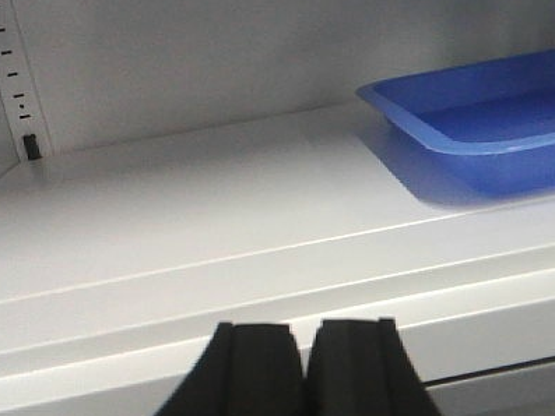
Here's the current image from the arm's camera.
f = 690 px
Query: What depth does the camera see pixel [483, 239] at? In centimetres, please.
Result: 29.9
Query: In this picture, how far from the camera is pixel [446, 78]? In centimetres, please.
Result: 54.9
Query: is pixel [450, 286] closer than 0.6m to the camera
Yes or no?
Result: yes
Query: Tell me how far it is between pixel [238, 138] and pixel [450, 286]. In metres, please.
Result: 0.357
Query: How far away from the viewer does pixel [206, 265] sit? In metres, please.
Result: 0.328
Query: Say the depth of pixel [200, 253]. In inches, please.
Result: 13.6
